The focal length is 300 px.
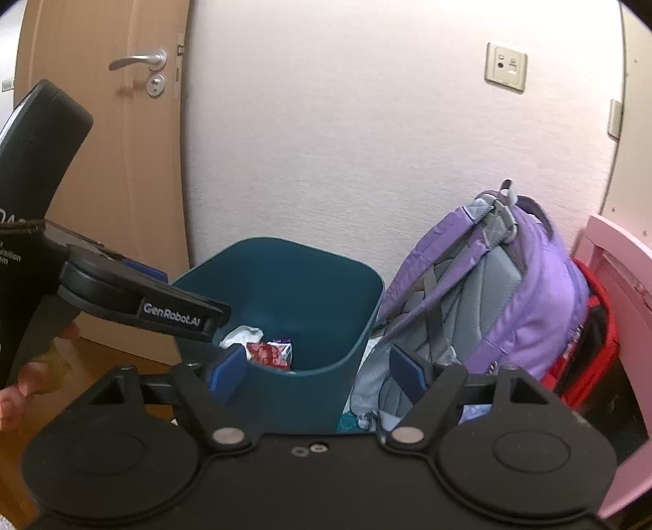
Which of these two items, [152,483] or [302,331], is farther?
[302,331]

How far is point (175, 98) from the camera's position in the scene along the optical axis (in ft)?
1.808

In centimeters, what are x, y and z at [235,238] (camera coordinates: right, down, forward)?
(-23.2, -10.2, 79.6)

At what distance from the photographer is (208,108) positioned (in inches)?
24.85

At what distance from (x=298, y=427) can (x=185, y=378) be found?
0.255 m

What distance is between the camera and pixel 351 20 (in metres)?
0.446

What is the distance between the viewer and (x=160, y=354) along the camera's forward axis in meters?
0.986

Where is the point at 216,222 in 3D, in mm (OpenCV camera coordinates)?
(-287, -146, 791)

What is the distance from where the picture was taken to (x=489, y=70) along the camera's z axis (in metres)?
0.410

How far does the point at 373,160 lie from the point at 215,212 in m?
0.440

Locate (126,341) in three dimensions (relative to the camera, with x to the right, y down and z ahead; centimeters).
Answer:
(-75.0, 24.9, 97.5)

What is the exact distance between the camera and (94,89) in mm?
512

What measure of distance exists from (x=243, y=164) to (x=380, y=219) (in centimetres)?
34.9

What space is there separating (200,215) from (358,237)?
0.447m

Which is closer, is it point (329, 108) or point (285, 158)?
point (329, 108)

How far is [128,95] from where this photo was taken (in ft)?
1.736

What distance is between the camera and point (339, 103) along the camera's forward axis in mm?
547

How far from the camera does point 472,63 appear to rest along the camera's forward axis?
1.371ft

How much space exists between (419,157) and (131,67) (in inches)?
27.70

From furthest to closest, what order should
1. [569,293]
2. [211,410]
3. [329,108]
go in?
[329,108]
[569,293]
[211,410]

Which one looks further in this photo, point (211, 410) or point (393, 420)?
point (393, 420)

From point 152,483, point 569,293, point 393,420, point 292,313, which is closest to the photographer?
point 152,483

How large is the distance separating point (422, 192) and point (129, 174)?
711 mm
